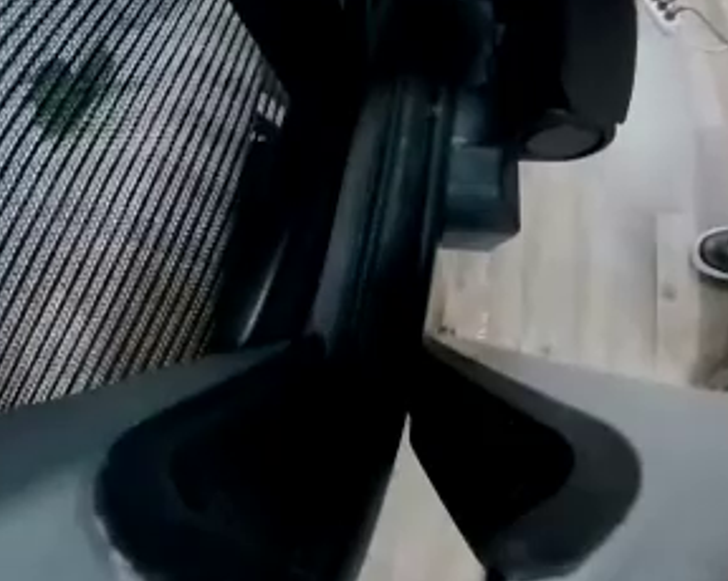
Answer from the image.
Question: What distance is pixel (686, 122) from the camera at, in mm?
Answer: 675 mm

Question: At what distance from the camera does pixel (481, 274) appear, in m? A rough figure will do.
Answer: 0.89 m

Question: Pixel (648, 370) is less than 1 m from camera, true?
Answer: Yep

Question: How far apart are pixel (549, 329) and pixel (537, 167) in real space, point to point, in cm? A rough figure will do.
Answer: 38 cm

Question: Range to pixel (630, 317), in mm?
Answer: 744 mm

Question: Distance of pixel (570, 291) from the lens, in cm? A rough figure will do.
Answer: 80 cm

